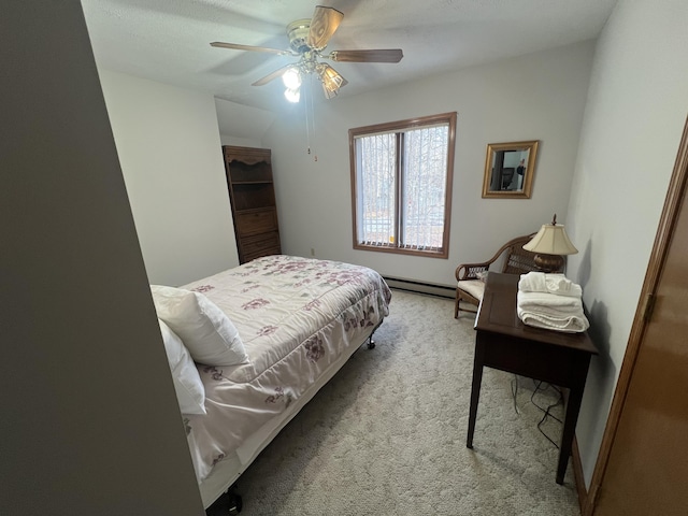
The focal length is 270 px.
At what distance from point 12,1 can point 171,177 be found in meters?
2.91

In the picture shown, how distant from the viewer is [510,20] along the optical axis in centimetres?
185

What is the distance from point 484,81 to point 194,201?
3298 mm

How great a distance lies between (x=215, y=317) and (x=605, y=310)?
180 centimetres

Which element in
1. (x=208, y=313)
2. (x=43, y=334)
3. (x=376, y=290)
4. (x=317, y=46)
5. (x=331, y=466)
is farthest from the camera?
(x=376, y=290)

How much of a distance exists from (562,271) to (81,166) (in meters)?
3.15

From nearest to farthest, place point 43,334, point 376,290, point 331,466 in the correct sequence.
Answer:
point 43,334 → point 331,466 → point 376,290

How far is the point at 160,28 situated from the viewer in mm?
1835

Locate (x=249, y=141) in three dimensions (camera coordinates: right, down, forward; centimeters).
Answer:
(-145, -180, 413)

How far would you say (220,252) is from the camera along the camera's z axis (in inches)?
137

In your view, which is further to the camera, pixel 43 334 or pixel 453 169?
pixel 453 169

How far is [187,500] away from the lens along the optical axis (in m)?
0.68

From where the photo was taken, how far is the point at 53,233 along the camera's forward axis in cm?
43

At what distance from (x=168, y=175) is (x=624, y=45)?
3671 mm

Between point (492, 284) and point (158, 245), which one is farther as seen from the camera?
point (158, 245)

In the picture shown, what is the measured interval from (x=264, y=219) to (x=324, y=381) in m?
3.06

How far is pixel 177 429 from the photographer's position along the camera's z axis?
65cm

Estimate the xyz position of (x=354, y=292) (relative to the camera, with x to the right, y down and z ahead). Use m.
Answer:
(0.08, 0.27, 2.04)

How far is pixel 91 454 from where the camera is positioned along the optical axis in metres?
0.50

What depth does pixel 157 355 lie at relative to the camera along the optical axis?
0.59 metres

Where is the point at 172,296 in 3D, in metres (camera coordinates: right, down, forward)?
(-0.77, 0.17, 1.20)

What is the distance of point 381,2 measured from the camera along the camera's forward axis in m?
1.62

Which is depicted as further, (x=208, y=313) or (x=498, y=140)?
(x=498, y=140)
